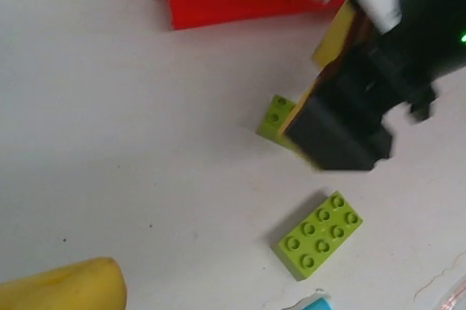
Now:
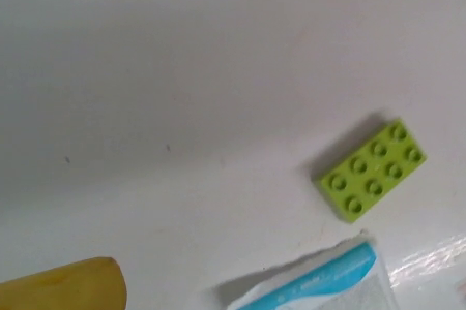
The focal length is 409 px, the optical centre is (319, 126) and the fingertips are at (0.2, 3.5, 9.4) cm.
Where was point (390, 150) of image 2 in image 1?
[333, 215]
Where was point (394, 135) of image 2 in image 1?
[334, 204]
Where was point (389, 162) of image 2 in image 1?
[333, 225]
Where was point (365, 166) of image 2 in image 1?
[313, 229]
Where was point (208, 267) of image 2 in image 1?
out of view
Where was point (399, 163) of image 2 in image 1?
[340, 225]
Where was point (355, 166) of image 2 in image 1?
[305, 230]
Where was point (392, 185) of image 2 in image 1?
[338, 244]
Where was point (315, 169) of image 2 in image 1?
[272, 238]
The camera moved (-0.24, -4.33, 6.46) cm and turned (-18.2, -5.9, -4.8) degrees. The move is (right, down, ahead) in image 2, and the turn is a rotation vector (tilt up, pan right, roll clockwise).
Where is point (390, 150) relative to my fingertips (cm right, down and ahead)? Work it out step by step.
Same point in image 1: (333, 215)
Lens distortion: small
With the camera's turn undone = (333, 215) rotated by (18.2, 5.9, 4.8) degrees = (373, 86)
Shift in y = 86 - 150 = -64 px
Pixels from centre = 86 - 126 = -40 px
Depth = (focal length × move down - pixels from centre × move ahead) / shift = (409 × (-4.33) - (-40) × 6.46) / (-64) = (-1770.97 - (-258.4)) / (-64) = -1512.57 / (-64) = 23.6 cm
Right of the camera = (x - centre x) × depth / focal length = (390 - 319) × 23.6 / 409 = 4.1 cm
Down from the camera = (y - centre y) × depth / focal length = (150 - 126) × 23.6 / 409 = 1.4 cm
From the fingertips = (right, down, depth) - fingertips = (4.1, 1.4, 23.6) - (0.2, 3.5, 9.4) = (3.9, -2.1, 14.2) cm
Is that point where the fingertips would close? no
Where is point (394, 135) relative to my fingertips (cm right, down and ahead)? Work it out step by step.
Same point in image 1: (334, 204)
Lens distortion: small
With the camera's turn undone = (334, 204) rotated by (18.2, 5.9, 4.8) degrees = (375, 76)
Shift in y = 76 - 135 = -59 px
Pixels from centre = 76 - 126 = -50 px
Depth = (focal length × move down - pixels from centre × move ahead) / shift = (409 × (-4.33) - (-50) × 6.46) / (-59) = (-1770.97 - (-323)) / (-59) = -1447.97 / (-59) = 24.5 cm
Right of the camera = (x - centre x) × depth / focal length = (394 - 319) × 24.5 / 409 = 4.5 cm
Down from the camera = (y - centre y) × depth / focal length = (135 - 126) × 24.5 / 409 = 0.5 cm
From the fingertips = (right, down, depth) - fingertips = (4.5, 0.5, 24.5) - (0.2, 3.5, 9.4) = (4.3, -3.0, 15.1) cm
Is that point where the fingertips would close? no
